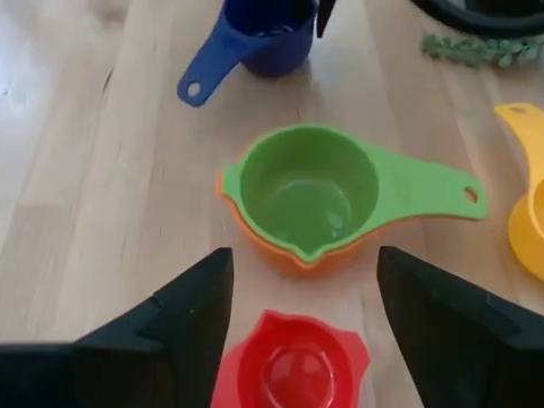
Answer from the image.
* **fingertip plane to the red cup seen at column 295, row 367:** 0.059 m
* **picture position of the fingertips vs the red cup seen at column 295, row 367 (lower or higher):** higher
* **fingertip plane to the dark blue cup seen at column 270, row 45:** 0.205 m
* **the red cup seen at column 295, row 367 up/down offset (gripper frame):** 0.098 m down
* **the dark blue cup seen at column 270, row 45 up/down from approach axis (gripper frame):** 0.070 m up
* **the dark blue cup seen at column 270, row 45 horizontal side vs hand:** left
